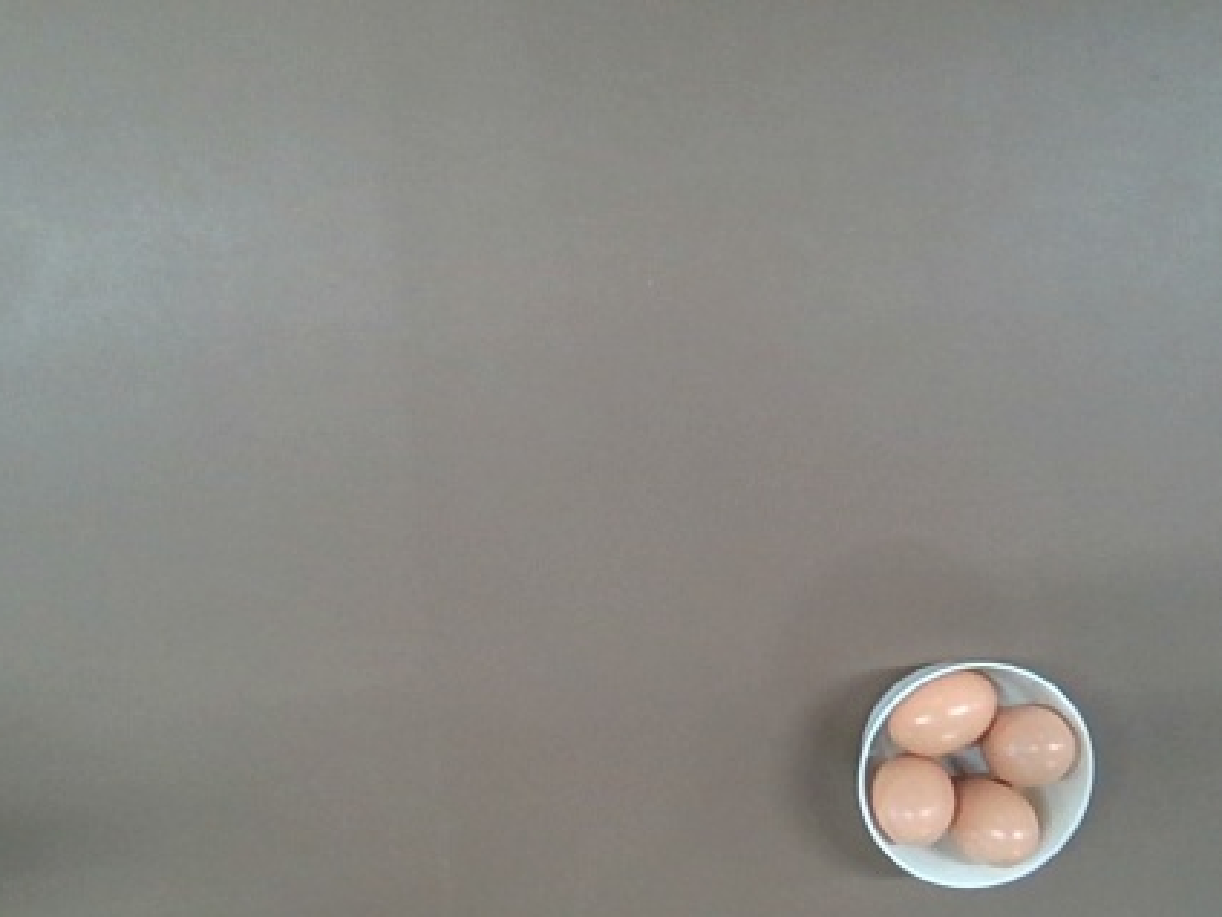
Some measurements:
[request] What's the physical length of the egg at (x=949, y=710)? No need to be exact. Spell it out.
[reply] fifty-six millimetres
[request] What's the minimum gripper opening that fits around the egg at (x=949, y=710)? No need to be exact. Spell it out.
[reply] thirty-seven millimetres
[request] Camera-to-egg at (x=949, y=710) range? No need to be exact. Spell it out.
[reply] five hundred fifty-six millimetres
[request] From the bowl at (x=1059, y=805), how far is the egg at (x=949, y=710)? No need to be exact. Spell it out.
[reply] eighty-five millimetres
